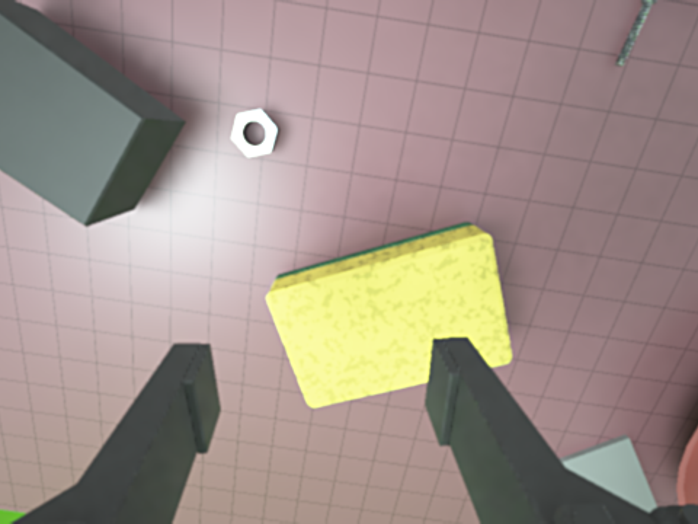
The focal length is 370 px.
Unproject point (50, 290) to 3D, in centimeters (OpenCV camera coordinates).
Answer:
(-14.8, 1.4, 17.3)

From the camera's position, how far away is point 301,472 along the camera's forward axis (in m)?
0.213

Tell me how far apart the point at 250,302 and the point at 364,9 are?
0.434ft

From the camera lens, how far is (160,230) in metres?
0.165

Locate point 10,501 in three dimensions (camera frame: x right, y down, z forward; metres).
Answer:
(-0.212, 0.150, 0.219)

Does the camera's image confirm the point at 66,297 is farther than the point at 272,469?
No

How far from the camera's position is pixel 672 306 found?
0.595 feet

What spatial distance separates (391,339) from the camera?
157 millimetres

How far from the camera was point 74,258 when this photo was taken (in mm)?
168

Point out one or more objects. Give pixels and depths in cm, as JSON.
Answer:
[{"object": "sponge", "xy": [388, 312], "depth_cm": 15.3}, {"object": "box", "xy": [41, 108], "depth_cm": 11.5}, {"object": "bolt", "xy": [634, 31], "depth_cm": 14.1}, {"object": "nut", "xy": [243, 133], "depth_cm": 14.7}]

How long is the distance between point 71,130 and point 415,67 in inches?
4.95

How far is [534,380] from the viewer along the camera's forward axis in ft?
0.636

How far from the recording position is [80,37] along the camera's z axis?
0.139 meters

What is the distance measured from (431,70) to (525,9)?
1.52 inches

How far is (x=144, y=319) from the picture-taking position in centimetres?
17.9

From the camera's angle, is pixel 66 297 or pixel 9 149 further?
pixel 66 297

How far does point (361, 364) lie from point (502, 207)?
92 millimetres
